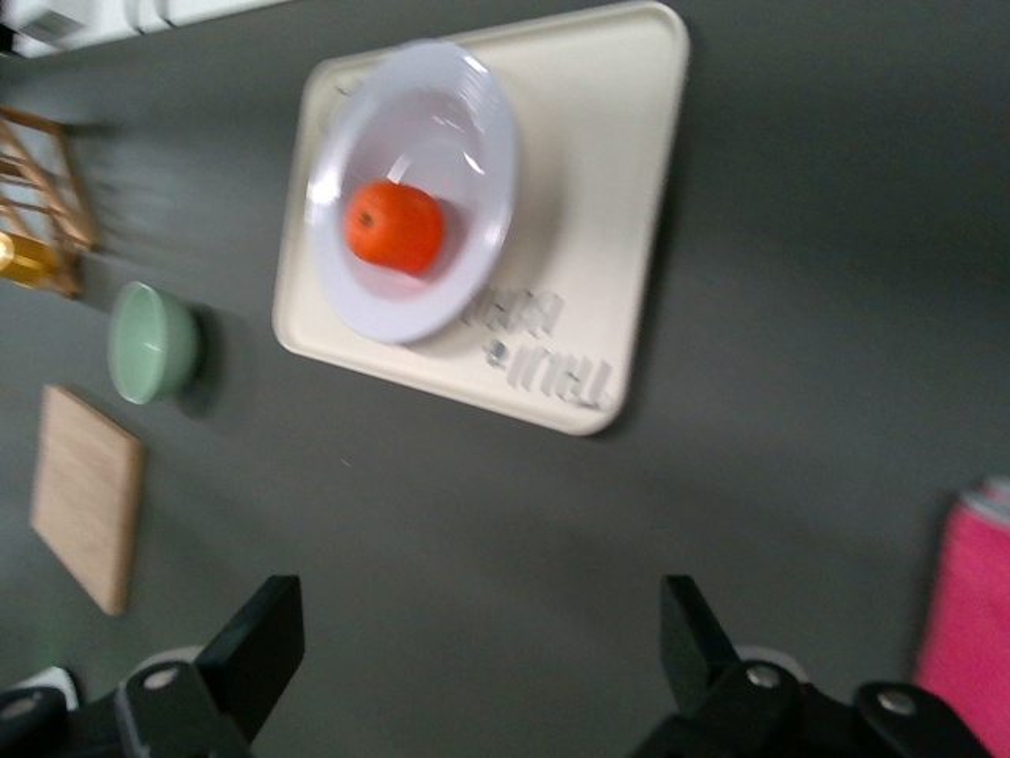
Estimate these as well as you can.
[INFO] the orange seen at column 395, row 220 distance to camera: 427 mm.
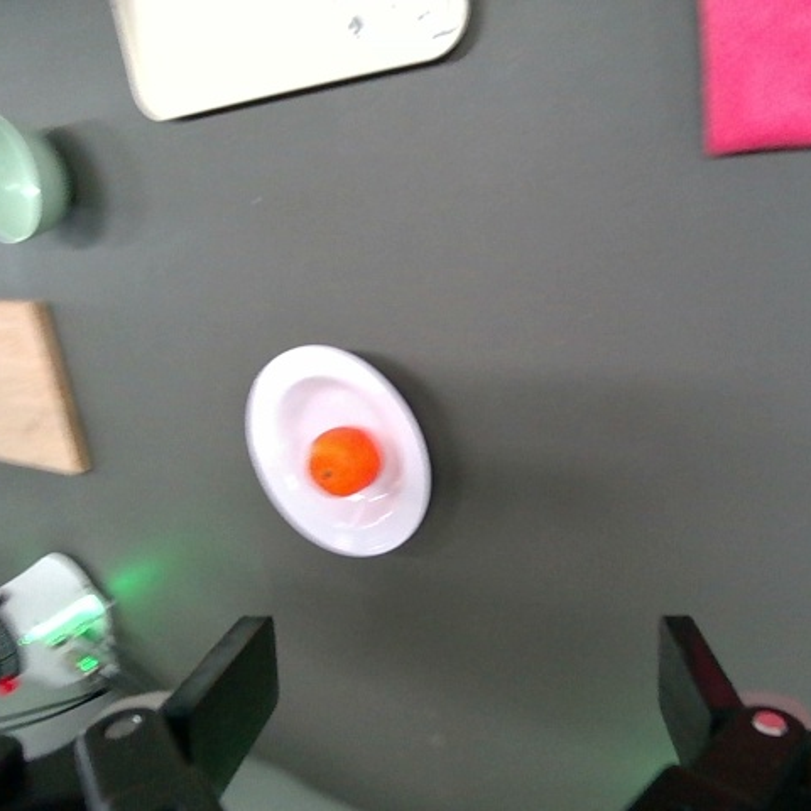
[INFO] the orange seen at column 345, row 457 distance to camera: 611 mm.
